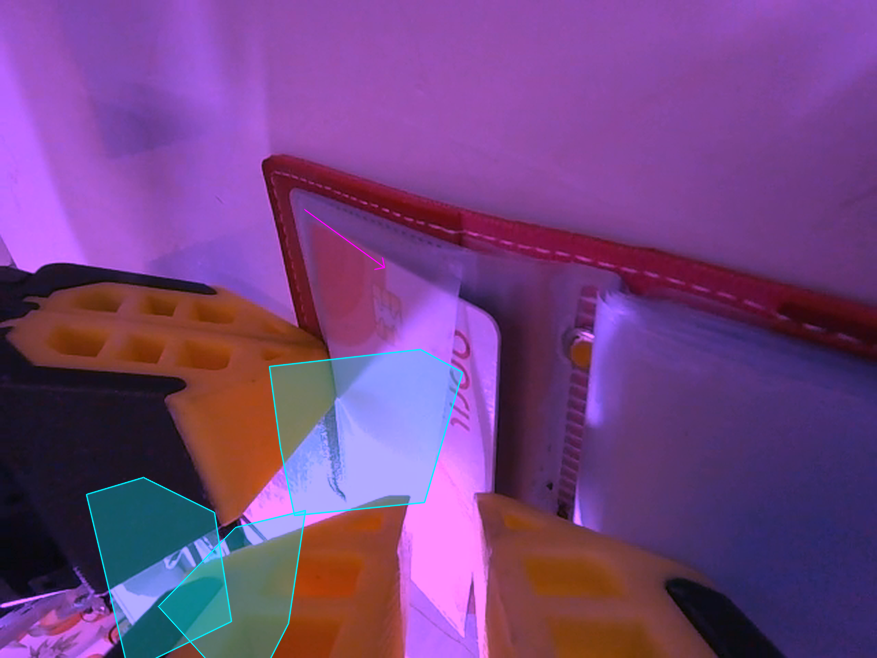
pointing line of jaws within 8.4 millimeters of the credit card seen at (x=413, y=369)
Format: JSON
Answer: {"result": false}
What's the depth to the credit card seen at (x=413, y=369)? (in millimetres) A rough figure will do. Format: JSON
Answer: {"result_mm": 103}
